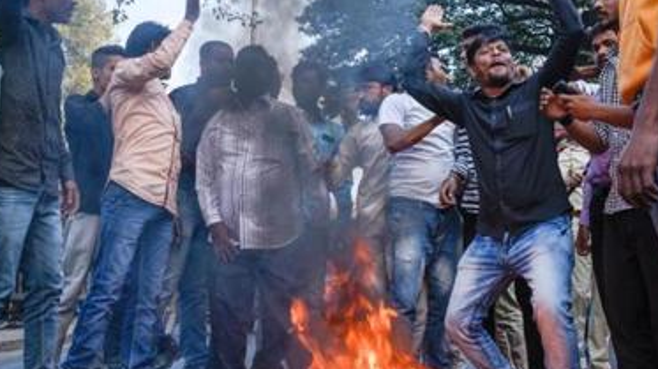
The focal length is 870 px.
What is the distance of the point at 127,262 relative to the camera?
210 inches

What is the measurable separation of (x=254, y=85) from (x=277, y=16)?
218 cm

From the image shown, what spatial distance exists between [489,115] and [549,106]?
0.85m

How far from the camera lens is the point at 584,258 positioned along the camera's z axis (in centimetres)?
748

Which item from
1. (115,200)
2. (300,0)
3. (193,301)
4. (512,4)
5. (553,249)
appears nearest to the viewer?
(553,249)

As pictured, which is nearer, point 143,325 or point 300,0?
point 143,325

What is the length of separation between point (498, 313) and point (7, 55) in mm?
4102

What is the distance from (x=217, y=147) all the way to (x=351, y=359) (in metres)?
2.23

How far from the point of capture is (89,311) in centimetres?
523

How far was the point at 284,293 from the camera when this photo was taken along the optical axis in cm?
556

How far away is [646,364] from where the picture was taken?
4269 millimetres

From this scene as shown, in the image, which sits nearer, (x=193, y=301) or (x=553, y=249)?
(x=553, y=249)

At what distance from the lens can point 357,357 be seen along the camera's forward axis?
13.4ft

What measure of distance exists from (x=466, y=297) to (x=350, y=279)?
0.92 metres

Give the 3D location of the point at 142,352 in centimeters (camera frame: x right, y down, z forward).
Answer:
(-114, 102, 532)

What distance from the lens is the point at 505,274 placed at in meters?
4.78

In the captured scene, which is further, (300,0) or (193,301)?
(300,0)

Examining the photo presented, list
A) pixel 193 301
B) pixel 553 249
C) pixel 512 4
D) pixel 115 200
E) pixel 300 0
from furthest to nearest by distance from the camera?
pixel 512 4, pixel 300 0, pixel 193 301, pixel 115 200, pixel 553 249

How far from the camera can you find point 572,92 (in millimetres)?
4520

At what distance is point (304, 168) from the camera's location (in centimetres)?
590

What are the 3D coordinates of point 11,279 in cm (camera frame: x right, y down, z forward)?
(-162, 49, 449)

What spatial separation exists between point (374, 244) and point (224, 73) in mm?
1774

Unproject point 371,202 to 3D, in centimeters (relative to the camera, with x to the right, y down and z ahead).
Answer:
(34, 14, 689)
